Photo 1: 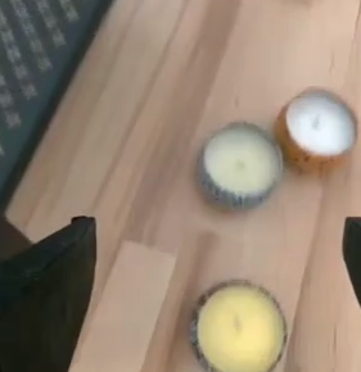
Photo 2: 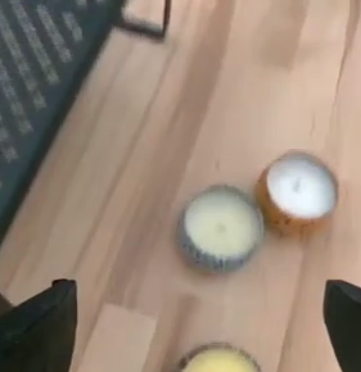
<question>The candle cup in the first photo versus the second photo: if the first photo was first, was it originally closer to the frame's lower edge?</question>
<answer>no</answer>
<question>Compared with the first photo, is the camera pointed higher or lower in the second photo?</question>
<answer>higher</answer>
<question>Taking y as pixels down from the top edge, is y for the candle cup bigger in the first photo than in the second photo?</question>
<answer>no</answer>
